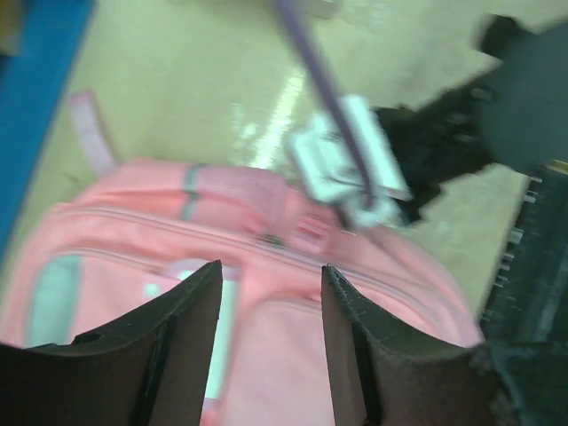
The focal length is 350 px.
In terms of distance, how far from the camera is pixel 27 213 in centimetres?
36.2

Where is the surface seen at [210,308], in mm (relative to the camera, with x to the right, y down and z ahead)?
(-29, 34, 125)

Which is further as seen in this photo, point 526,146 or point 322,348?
point 322,348

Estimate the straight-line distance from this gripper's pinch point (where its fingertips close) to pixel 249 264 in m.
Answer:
0.131

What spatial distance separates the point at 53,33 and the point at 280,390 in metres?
0.413

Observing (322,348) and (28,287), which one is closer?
(322,348)

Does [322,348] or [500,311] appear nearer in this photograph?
[322,348]

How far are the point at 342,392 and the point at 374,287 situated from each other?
18.5 centimetres

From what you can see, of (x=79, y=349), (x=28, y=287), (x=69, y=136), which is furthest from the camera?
(x=69, y=136)

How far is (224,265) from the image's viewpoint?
275 millimetres

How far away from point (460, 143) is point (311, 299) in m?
0.155

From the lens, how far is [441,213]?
15.05 inches

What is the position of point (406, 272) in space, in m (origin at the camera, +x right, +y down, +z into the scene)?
(0.099, 0.047, 0.291)

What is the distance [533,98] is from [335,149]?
8.1cm

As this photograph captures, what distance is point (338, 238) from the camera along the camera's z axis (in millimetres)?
290

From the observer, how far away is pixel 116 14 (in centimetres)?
37.3

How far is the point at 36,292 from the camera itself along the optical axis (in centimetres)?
28.5

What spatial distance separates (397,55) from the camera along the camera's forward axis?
0.386 m

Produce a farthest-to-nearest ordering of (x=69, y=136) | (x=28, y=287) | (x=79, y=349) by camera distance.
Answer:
(x=69, y=136), (x=28, y=287), (x=79, y=349)

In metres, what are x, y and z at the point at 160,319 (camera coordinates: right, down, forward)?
(-0.032, 0.026, 0.085)

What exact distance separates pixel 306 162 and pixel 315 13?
0.287 m

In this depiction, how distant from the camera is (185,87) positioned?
37.4cm

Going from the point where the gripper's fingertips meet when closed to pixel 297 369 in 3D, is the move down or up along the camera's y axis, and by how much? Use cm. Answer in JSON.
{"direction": "down", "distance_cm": 9.4}

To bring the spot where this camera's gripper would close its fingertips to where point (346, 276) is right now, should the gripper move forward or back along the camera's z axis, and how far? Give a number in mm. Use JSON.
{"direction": "forward", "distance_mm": 120}

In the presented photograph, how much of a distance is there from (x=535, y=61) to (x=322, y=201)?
0.321ft

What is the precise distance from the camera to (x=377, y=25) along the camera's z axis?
15.18 inches

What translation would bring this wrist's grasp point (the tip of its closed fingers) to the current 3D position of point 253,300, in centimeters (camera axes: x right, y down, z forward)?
(-2.1, 4.3, 12.7)
